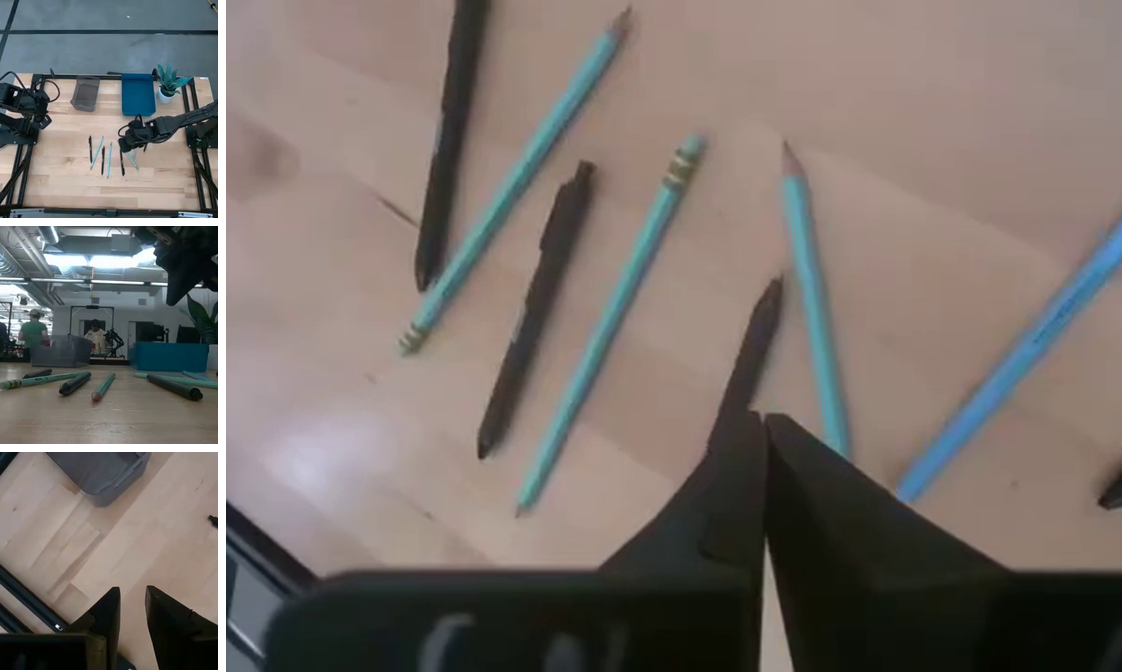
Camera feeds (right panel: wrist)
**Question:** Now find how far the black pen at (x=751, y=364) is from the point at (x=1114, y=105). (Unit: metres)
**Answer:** 0.137 m.

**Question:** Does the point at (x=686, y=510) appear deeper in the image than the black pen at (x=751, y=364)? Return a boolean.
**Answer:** False

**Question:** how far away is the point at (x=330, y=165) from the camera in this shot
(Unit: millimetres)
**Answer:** 302 mm.

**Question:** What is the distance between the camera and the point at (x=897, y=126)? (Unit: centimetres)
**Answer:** 19.1 cm.

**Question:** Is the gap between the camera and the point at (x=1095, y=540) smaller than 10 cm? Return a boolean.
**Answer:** False

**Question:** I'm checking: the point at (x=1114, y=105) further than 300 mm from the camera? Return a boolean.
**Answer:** False

